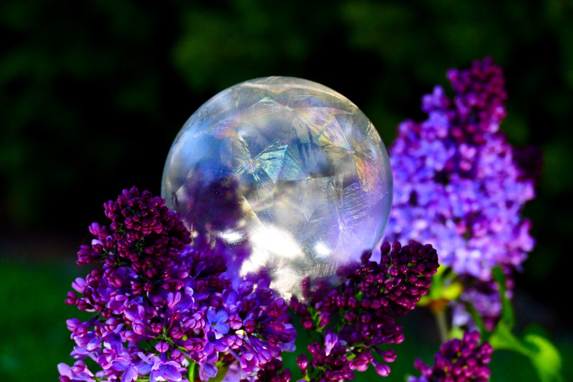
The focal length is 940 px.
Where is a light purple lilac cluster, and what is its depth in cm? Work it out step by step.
Location: (466, 181)
Edges: (454, 69), (486, 316)
Apparent size = √((486 - 454)² + (316 - 69)²) = 249 px
Physical size ≈ 12.4 cm
Distance from the camera = focal length × physical size / apparent size = 940 × 12.4 / 249 = 46.8 cm
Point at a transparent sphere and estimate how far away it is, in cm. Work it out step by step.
Location: (281, 180)
Edges: (175, 138), (387, 221)
Apparent size = √((387 - 175)² + (221 - 138)²) = 228 px
Physical size ≈ 9.1 cm
Distance from the camera = focal length × physical size / apparent size = 940 × 9.1 / 228 = 37.5 cm
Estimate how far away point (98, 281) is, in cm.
36.4
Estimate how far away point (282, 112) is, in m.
0.380
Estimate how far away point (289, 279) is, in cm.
38.3
